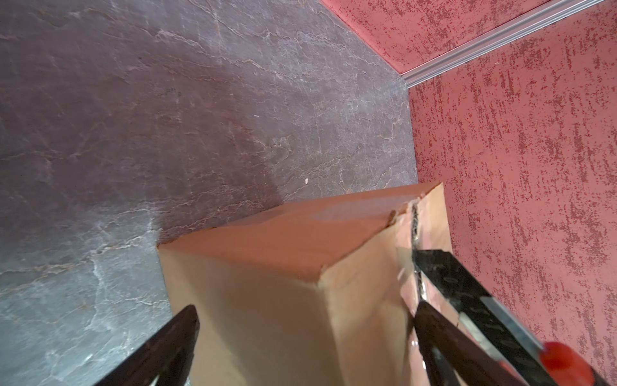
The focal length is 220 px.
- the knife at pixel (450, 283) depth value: 0.099 m.
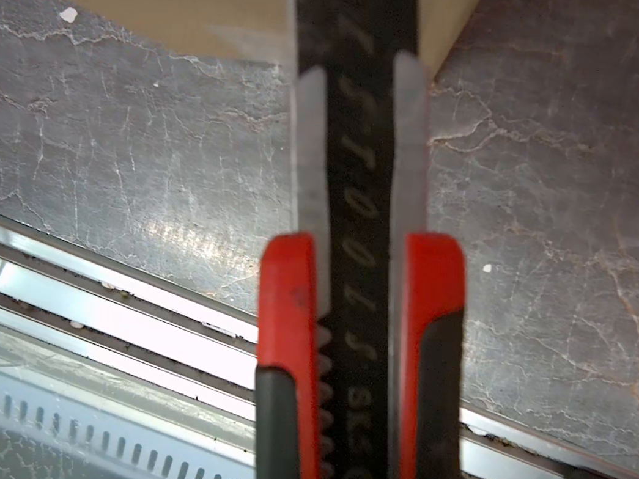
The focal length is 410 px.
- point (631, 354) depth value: 0.222 m.
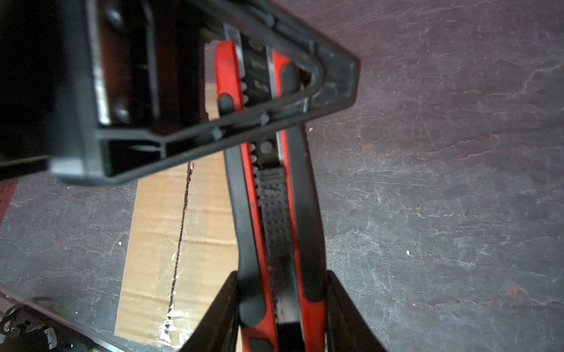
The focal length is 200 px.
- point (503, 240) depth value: 0.272 m.
